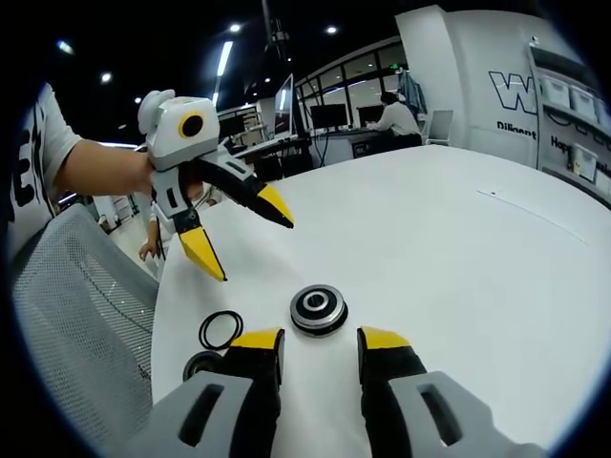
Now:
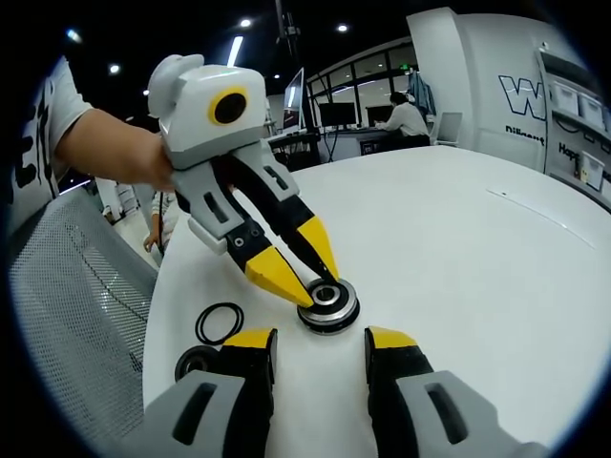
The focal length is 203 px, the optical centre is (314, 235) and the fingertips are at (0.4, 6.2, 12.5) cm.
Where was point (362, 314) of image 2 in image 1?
[351, 318]
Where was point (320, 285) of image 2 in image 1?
[310, 292]
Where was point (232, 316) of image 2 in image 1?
[232, 323]
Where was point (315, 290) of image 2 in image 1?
[306, 297]
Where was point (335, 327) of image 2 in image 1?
[325, 330]
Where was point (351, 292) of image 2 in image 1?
[339, 297]
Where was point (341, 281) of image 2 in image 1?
[329, 288]
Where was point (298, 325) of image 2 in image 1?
[292, 330]
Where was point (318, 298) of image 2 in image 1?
[309, 304]
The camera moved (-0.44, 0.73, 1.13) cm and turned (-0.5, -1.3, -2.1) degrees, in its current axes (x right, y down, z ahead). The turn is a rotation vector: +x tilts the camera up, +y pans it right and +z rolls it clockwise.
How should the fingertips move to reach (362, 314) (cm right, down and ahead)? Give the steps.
Match in image 1: (351, 318)
Lens distortion: small
With the camera's turn undone = (351, 318) rotated by (0.5, 1.3, 2.1) degrees = (353, 318)
Shift in x = 353 − 362 = -9 px, too small to triangulate
Depth ≈ 13.5 cm
Right of the camera ≈ 3.4 cm
Down from the camera ≈ 5.7 cm
From the fingertips = (right, down, depth) − fingertips = (3.4, 5.7, 13.5) − (0.4, 6.2, 12.5) = (3.0, -0.5, 1.0) cm
If I closed now, would that point be between the fingertips? maybe
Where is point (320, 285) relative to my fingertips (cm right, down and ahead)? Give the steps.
Match in image 1: (310, 292)
Lens distortion: small
With the camera's turn undone = (310, 292) rotated by (0.5, 1.3, 2.1) degrees = (313, 290)
Shift in x = 313 − 320 = -7 px, too small to triangulate
Depth ≈ 14.0 cm
Right of the camera ≈ 0.4 cm
Down from the camera ≈ 3.6 cm
From the fingertips = (right, down, depth) − fingertips = (0.4, 3.6, 14.0) − (0.4, 6.2, 12.5) = (0.0, -2.6, 1.5) cm
If I closed now, would that point be between the fingertips? no
